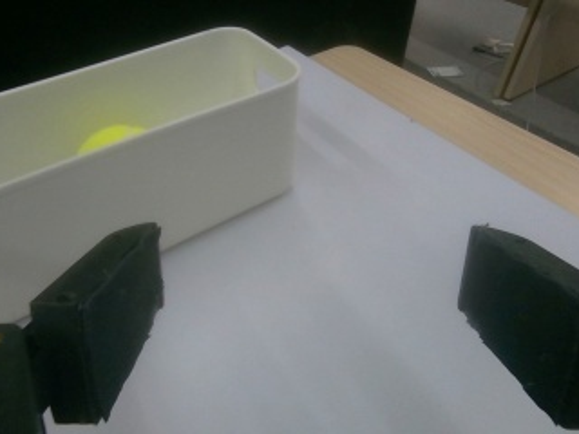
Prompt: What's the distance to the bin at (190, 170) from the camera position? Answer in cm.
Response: 22.7

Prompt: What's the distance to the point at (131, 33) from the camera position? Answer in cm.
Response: 99.1

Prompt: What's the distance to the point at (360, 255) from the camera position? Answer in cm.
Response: 26.2

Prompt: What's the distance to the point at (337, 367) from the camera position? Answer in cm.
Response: 21.2

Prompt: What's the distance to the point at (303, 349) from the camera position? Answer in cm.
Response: 21.9

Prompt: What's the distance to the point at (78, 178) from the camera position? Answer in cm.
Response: 18.9

